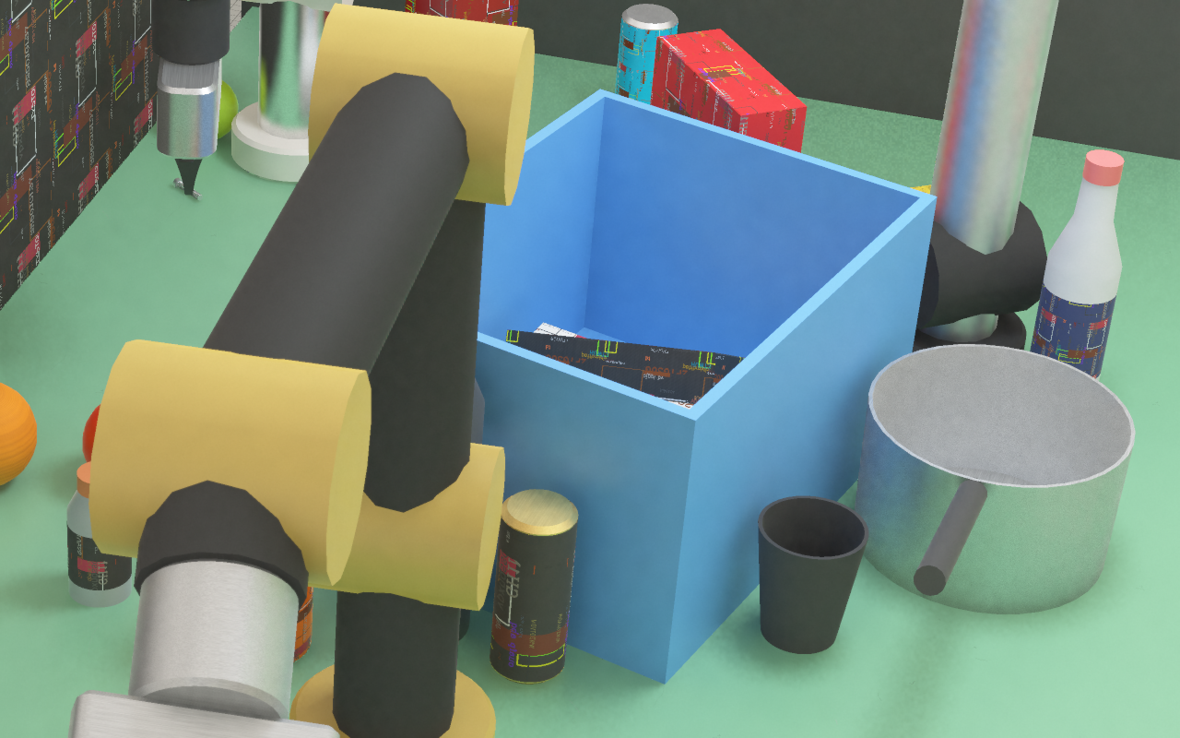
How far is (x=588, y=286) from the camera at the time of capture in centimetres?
234.0

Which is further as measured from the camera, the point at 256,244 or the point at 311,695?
the point at 256,244

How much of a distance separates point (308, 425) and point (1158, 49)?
158.7cm

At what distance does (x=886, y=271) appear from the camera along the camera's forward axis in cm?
209.3

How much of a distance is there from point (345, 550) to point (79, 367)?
3.113 ft

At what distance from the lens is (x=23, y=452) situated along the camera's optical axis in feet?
6.784

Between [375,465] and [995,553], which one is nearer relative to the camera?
[375,465]

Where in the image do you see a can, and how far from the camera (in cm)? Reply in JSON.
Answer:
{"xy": [533, 586], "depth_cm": 189.2}

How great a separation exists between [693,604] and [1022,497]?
254 millimetres

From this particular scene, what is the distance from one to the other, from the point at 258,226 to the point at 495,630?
665 millimetres

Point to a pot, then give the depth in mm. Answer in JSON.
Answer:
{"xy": [1000, 441], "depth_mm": 2202}

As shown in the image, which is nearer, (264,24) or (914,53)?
(264,24)

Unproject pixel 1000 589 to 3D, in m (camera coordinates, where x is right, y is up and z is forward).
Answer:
(0.302, -0.162, 2.044)

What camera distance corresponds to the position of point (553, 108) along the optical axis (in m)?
2.724

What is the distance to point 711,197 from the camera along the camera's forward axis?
7.345 feet

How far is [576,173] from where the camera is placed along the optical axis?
2.249 meters

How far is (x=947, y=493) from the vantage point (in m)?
2.012

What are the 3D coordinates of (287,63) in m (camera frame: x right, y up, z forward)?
(-0.273, 0.276, 2.508)

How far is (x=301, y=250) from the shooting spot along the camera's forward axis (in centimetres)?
141.3
